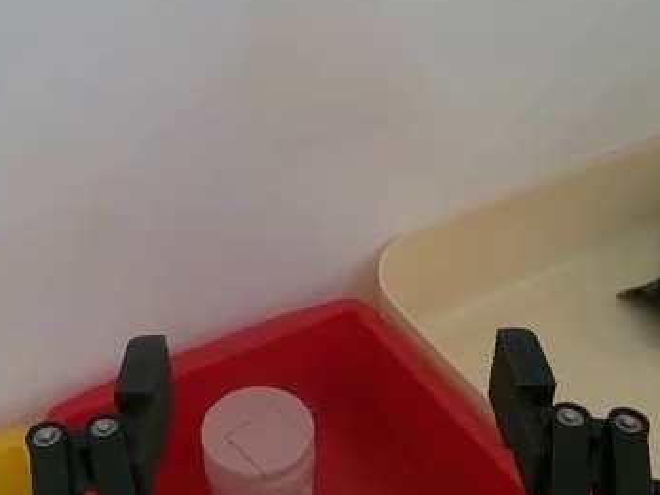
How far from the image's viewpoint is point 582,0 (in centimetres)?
45.3

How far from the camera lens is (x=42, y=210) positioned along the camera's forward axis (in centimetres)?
31.4

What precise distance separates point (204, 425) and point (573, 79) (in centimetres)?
31.9

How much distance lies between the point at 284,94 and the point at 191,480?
210 millimetres

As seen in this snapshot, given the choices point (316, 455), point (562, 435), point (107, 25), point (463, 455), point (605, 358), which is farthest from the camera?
point (605, 358)

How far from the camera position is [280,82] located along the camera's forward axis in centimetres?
35.9

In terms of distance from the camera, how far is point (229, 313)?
0.407 metres

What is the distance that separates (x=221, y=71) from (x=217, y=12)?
0.084ft

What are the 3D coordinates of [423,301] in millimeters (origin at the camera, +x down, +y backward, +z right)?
(36, -490, 61)

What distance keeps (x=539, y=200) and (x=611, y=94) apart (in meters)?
0.084

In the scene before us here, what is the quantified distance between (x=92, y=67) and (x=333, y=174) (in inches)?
5.81

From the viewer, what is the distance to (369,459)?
422 mm

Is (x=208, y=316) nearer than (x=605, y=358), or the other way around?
(x=208, y=316)

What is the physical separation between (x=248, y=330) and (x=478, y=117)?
185 millimetres

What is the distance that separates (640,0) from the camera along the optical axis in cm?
48.0

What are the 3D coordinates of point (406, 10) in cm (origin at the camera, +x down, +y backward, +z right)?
(-11.8, -38.3, 3.8)

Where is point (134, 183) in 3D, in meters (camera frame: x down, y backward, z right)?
(-0.028, -0.336, -0.088)

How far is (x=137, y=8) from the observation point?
300mm

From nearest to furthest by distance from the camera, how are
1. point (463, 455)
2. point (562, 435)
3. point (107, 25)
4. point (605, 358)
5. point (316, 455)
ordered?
point (562, 435), point (107, 25), point (463, 455), point (316, 455), point (605, 358)

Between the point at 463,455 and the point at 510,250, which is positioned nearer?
the point at 463,455

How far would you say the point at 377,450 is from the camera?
1.406 feet

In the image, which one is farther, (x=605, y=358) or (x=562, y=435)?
(x=605, y=358)

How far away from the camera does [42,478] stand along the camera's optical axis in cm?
13.7
